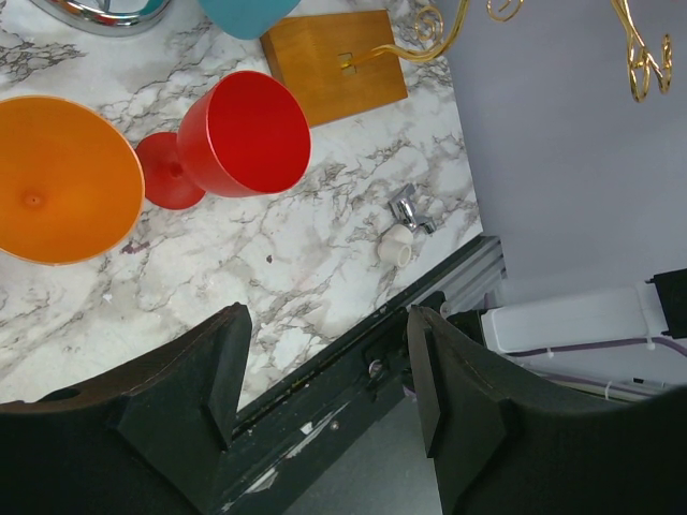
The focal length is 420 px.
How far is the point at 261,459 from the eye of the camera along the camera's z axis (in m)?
0.49

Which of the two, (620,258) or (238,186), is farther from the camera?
(620,258)

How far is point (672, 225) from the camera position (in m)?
0.62

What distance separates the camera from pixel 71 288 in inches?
14.04

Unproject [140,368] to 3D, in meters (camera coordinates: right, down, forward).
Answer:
(-0.043, 0.022, 0.088)

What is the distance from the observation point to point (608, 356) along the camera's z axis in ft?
2.51

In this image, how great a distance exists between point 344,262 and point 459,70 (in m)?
0.43

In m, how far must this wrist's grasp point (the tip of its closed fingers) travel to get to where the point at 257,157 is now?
0.22

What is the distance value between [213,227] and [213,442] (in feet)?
1.17

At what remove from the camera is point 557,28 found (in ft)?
2.02

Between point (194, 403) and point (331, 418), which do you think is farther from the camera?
point (331, 418)

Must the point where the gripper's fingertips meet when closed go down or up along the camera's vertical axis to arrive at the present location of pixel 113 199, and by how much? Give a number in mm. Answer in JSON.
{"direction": "up", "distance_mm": 58}

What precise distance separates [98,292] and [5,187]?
138 millimetres

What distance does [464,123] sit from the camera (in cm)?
77.4

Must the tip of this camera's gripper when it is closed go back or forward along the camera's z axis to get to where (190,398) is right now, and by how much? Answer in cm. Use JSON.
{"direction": "back", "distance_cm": 5.5}

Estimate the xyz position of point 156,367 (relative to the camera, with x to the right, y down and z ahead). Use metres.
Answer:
(-0.040, 0.022, 0.088)

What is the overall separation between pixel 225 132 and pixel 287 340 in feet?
0.88

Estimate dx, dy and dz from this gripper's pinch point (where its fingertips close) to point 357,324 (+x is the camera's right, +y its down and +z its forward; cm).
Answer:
(2.2, 6.8, 44.2)

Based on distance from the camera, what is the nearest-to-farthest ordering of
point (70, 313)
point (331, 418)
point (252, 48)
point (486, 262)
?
point (70, 313) → point (252, 48) → point (331, 418) → point (486, 262)

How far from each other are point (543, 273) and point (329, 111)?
1.705ft

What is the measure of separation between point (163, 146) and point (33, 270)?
15.4cm

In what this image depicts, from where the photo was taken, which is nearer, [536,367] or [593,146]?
[593,146]

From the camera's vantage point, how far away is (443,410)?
0.333 ft

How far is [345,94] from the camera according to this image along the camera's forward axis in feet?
1.75

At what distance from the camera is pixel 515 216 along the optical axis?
0.78m

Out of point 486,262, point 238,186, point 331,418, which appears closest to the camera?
point 238,186

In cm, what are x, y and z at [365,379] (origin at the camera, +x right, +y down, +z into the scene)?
(2.6, 16.5, 59.8)
